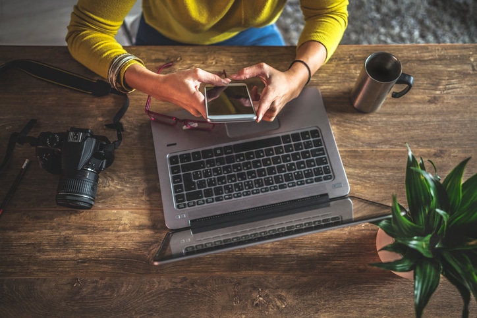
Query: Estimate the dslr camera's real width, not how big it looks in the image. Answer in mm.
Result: My estimate is 136 millimetres.
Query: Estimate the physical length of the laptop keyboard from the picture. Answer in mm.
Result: Maybe 304 millimetres.
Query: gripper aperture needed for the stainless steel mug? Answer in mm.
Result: It's about 92 millimetres across.
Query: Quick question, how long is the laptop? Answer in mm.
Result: 351 millimetres.
